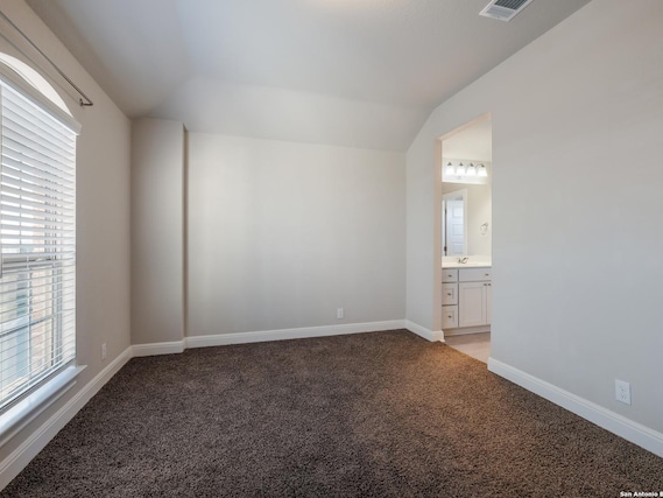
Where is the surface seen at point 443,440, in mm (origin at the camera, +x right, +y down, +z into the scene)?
(643, 1093, 1879)

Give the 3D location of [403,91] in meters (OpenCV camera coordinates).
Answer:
(0.72, -1.56, 3.27)

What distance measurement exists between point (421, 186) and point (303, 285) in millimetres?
1845

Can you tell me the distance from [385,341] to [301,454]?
214 cm

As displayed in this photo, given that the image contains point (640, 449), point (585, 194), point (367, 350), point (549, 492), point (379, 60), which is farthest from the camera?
point (367, 350)

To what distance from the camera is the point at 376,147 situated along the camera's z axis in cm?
417

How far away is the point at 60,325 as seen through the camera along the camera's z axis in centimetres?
223

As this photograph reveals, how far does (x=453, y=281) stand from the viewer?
3.99m

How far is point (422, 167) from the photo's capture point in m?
3.94

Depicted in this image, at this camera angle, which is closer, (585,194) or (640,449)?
(640,449)

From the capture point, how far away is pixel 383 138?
4.02 metres

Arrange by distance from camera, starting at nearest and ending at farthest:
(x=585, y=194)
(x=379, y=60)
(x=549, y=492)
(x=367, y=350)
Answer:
(x=549, y=492) < (x=585, y=194) < (x=379, y=60) < (x=367, y=350)

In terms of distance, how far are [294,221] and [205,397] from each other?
82.6 inches

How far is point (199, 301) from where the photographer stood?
3.69 metres

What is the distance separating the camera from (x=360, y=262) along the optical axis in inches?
165

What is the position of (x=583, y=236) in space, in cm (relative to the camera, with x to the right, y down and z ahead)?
(164, -8, 210)

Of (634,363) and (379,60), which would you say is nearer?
(634,363)

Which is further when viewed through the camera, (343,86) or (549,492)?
(343,86)

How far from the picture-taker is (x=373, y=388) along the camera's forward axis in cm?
258

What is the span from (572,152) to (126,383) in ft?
12.3

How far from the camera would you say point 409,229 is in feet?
13.9

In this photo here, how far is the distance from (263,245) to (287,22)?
2.23 metres

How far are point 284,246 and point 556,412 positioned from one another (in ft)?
9.63
